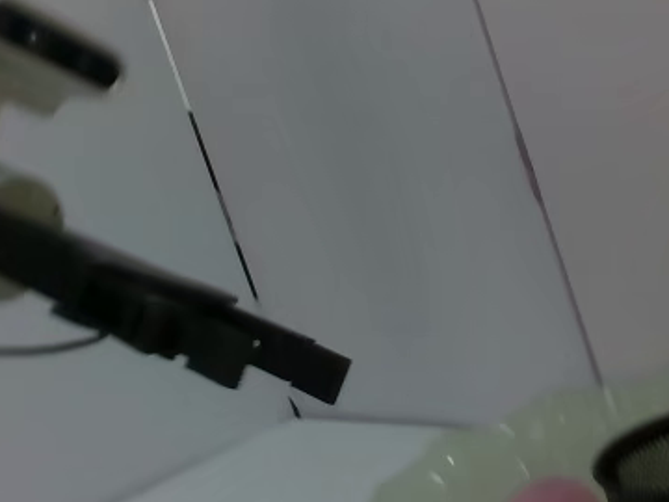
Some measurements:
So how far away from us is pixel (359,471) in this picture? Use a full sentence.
From the viewpoint of this photo, pixel (359,471) is 0.854 m away.
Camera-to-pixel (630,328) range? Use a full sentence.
From where the picture was taken, pixel (630,328) is about 0.707 m away.
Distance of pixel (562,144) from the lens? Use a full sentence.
Pixel (562,144) has a depth from the camera of 0.700 m.
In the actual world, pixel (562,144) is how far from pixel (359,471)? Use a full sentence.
Taking depth into account, pixel (562,144) and pixel (359,471) are 0.303 m apart.
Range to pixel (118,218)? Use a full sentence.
Looking through the camera, pixel (118,218) is about 0.994 m away.
